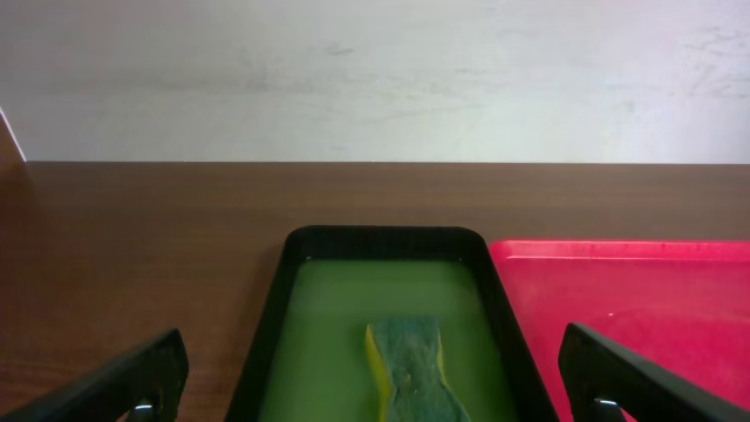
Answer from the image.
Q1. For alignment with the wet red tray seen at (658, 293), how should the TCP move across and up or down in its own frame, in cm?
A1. right by 26.5, down by 15.3

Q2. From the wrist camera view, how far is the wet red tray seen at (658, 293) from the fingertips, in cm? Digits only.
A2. 37.3

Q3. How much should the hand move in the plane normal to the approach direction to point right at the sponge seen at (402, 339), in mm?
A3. right by 19, down by 127

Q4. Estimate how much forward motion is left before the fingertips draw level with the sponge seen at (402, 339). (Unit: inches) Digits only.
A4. 5.1

